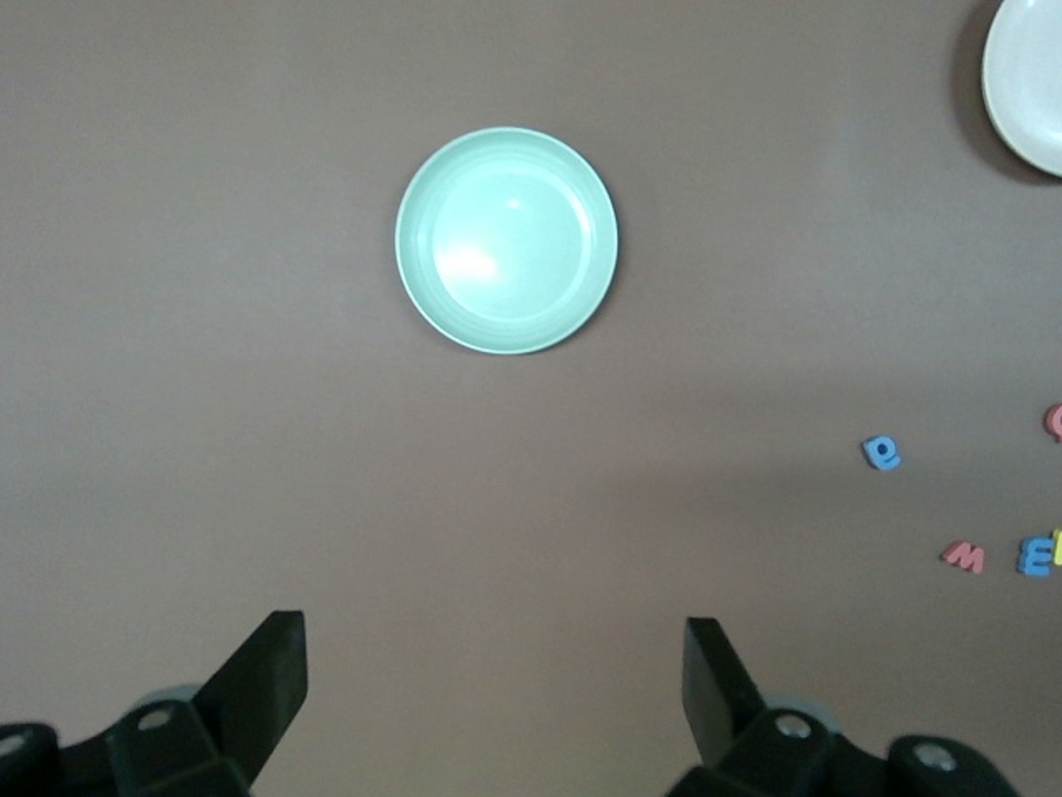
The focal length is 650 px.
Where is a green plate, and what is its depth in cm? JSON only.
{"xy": [506, 241], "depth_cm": 59.5}
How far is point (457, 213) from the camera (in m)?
0.592
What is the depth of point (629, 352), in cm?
61.0
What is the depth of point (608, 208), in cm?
57.0
